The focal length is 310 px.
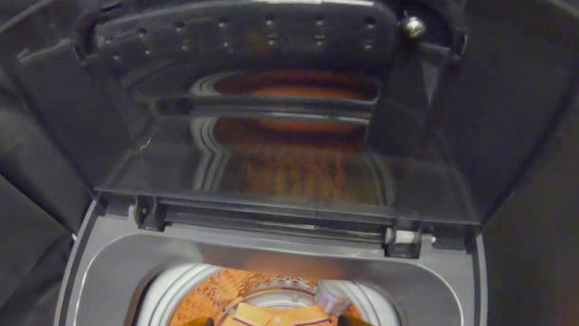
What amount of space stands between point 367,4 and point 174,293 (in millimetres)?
306

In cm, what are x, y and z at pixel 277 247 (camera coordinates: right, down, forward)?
(-0.9, 7.1, 21.9)

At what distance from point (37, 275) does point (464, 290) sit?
1.246 m

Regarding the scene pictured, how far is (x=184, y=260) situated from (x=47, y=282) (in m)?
1.053

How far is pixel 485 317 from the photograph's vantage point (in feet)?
0.553

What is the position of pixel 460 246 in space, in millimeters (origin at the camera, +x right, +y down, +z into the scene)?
(141, 73, 215)

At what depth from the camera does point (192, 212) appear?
0.239 m

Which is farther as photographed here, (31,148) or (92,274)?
(31,148)

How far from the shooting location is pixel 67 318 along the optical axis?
7.40 inches

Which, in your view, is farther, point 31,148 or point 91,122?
point 31,148

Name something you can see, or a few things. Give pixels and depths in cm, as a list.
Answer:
- grey top-loading washing machine [92, 302]: 21.1 cm

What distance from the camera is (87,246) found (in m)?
0.227

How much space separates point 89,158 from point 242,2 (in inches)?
7.24

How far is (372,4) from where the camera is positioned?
10.9cm

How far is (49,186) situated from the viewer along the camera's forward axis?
74.2cm

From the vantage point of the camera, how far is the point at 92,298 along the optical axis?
212 millimetres

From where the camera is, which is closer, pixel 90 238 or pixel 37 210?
pixel 90 238

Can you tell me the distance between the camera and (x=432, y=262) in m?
0.208
